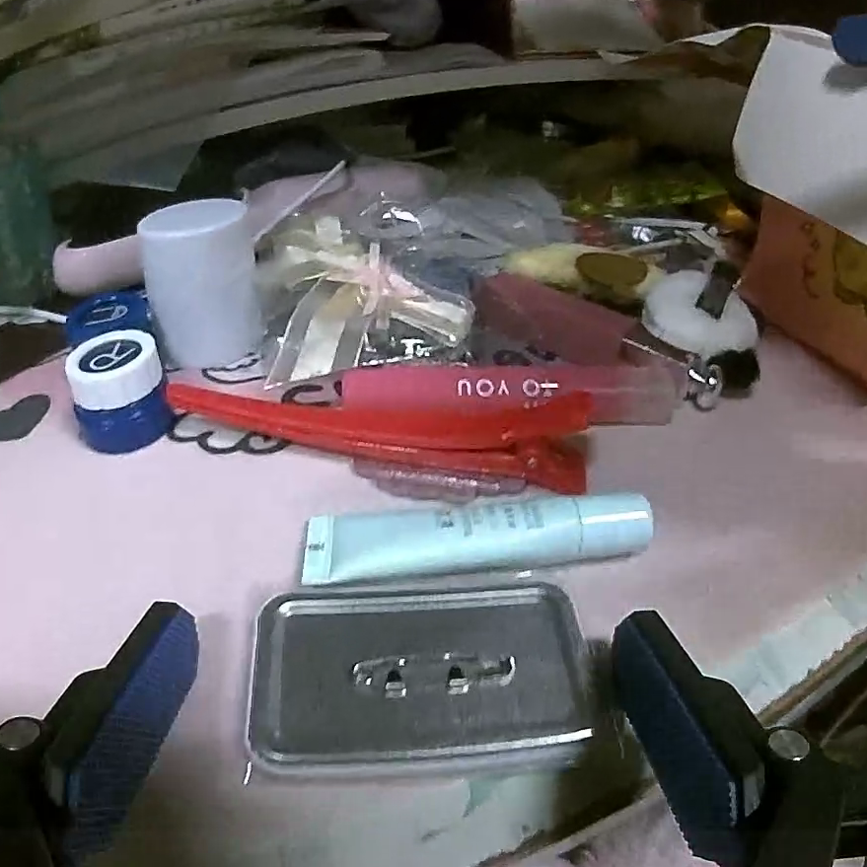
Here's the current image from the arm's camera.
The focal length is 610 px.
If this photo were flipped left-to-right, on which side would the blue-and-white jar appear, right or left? Right.
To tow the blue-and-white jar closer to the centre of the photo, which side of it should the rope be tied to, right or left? Right.
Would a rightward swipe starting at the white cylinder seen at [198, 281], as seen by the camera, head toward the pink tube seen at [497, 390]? Yes.
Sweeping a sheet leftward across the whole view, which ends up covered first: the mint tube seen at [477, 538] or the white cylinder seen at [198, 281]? The mint tube.
